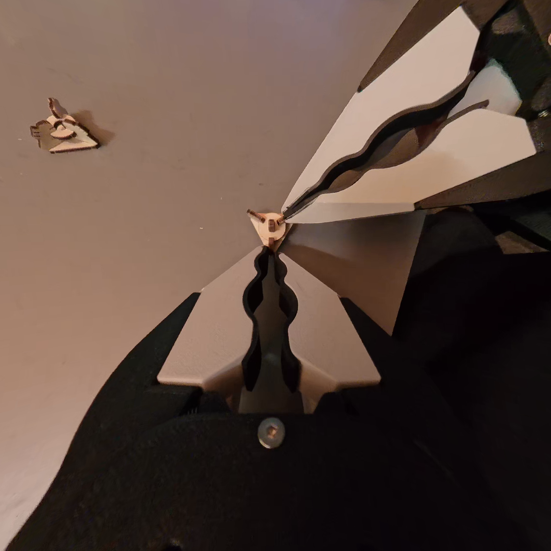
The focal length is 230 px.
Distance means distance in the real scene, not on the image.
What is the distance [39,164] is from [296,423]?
0.21 metres

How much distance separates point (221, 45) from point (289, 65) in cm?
5.9

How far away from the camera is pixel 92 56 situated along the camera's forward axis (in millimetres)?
170

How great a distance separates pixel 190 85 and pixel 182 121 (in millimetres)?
35

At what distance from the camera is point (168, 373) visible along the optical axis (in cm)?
6.6

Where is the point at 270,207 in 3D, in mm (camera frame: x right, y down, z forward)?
(-3, -49, 166)

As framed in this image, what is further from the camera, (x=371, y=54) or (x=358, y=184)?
(x=371, y=54)

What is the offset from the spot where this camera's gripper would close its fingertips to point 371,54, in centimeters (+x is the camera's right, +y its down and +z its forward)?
(9.1, -19.5, 6.7)

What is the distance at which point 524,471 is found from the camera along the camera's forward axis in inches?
4.46

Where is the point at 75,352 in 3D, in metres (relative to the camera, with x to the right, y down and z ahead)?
(-0.109, 0.042, 0.126)

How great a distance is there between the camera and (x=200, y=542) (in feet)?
0.12

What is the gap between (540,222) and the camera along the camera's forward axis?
11.10 inches

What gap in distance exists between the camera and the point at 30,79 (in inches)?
6.23

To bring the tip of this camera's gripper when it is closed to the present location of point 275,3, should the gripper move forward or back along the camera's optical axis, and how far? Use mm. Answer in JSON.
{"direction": "forward", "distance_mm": 62}

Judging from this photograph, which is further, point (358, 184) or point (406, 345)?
point (406, 345)

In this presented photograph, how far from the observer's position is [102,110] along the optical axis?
16.2cm

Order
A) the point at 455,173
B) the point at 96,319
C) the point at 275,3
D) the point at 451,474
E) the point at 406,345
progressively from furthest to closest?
the point at 275,3 > the point at 406,345 > the point at 96,319 > the point at 455,173 > the point at 451,474

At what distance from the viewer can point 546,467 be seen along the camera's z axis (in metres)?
0.11

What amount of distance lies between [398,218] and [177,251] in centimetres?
16.4

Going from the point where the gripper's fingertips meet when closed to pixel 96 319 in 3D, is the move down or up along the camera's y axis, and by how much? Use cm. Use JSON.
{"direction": "down", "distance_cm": 3.9}

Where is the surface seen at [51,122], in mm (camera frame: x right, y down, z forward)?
(-138, -94, 142)

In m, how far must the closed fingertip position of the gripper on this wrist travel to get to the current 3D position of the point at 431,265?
0.18

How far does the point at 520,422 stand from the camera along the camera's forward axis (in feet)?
0.40

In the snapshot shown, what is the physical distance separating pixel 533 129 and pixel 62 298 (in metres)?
0.23

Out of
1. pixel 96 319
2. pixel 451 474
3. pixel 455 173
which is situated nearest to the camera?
pixel 451 474

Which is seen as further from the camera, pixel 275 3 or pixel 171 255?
pixel 275 3

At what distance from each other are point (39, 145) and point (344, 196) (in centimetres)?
18.6
